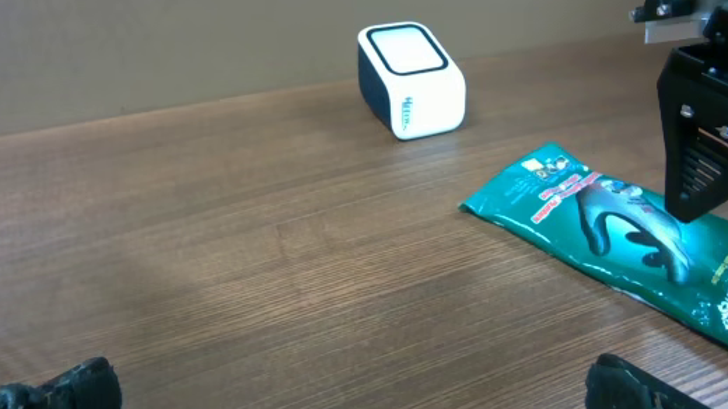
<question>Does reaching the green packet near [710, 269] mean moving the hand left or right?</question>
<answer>right</answer>
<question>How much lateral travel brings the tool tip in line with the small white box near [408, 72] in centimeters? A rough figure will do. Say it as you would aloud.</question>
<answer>right by five centimetres</answer>
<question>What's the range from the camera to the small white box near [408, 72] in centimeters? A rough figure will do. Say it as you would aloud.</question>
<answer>forty-seven centimetres</answer>
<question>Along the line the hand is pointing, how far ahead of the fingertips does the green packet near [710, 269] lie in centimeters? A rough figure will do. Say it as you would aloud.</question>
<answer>nineteen centimetres</answer>
